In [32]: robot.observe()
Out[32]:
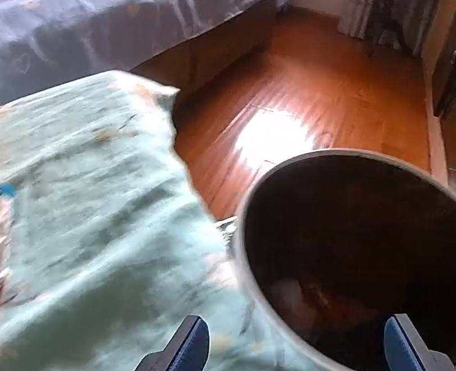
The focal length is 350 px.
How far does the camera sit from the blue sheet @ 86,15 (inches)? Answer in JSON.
{"estimate_in": 23.3}
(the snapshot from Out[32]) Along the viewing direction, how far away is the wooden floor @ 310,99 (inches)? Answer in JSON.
{"estimate_in": 51.9}
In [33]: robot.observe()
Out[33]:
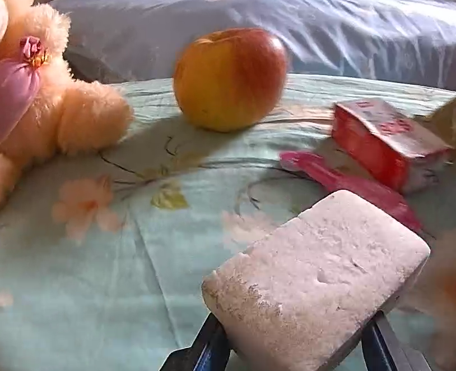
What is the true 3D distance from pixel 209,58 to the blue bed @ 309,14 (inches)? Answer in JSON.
{"estimate_in": 12.2}
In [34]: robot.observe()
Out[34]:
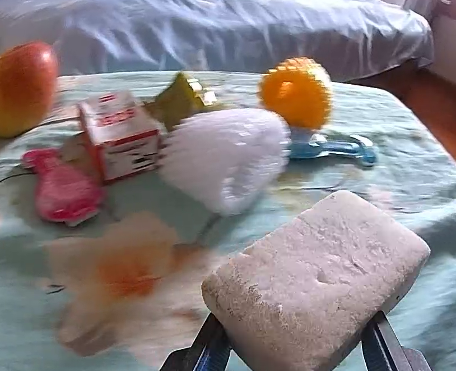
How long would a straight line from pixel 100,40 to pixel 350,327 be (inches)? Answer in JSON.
{"estimate_in": 18.7}
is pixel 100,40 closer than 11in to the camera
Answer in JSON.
{"estimate": false}
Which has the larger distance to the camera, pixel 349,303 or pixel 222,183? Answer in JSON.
{"estimate": "pixel 222,183"}
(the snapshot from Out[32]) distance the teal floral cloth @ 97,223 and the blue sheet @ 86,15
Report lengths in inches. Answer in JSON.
{"estimate_in": 22.9}
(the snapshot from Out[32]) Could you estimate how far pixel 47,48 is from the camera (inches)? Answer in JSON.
{"estimate_in": 20.7}
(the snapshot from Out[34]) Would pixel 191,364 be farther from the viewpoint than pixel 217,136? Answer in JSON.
{"estimate": false}
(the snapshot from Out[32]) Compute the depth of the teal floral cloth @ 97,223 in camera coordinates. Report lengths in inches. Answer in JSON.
{"estimate_in": 7.4}
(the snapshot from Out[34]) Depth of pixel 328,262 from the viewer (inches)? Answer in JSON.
{"estimate_in": 4.3}
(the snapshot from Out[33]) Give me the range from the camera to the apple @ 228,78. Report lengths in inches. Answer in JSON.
{"estimate_in": 9.6}
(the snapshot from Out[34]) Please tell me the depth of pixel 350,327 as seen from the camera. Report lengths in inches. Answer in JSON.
{"estimate_in": 3.6}
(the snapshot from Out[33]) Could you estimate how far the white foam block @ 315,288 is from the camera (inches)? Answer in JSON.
{"estimate_in": 4.0}
